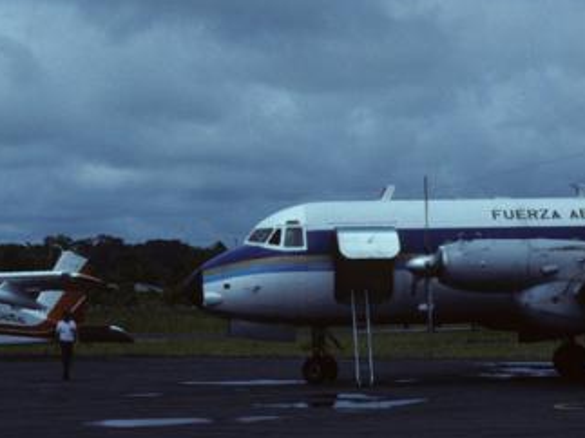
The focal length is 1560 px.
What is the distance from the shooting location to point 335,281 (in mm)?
33934

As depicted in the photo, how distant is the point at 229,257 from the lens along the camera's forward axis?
113 ft

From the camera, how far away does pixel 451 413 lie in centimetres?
2542

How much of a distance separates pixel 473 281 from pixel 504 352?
24.8 m

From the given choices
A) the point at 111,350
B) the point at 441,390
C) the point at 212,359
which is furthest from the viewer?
the point at 111,350

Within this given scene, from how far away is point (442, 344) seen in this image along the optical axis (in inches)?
2555

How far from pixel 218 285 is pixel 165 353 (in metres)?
25.1

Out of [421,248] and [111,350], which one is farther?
[111,350]

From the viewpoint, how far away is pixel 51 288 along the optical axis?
2261 inches

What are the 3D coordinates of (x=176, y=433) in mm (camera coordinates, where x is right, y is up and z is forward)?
(-1647, -3066, 22513)

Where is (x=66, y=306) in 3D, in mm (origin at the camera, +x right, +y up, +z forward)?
(-8258, -3226, 58177)

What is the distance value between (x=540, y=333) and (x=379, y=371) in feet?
26.1

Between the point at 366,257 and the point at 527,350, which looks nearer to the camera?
the point at 366,257

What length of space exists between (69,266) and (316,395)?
2904 centimetres

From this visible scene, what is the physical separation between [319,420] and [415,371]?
16667 mm

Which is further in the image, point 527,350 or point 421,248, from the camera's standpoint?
point 527,350

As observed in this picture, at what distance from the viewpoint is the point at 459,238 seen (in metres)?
34.2

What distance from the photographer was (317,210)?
34.5 m

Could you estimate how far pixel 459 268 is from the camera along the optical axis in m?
31.6

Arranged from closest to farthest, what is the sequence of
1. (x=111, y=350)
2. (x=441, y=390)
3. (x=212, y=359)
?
(x=441, y=390) → (x=212, y=359) → (x=111, y=350)

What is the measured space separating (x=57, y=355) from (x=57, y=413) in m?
33.8

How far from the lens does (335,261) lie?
34001mm

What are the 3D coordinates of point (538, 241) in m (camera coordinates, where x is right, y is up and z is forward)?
(5.13, -0.47, 32.34)
